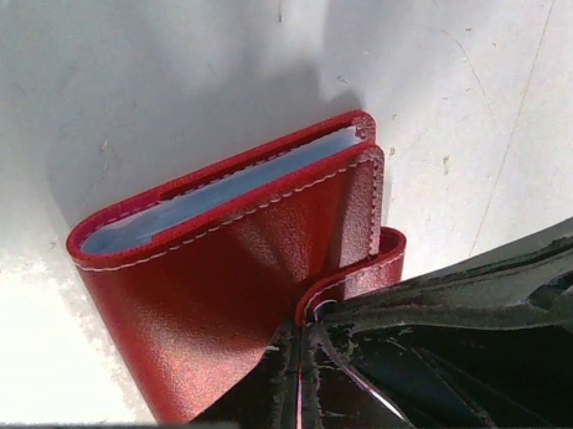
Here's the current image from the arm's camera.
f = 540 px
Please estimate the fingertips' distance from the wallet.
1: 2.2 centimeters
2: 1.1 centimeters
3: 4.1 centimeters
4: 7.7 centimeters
3: 4.1 centimeters

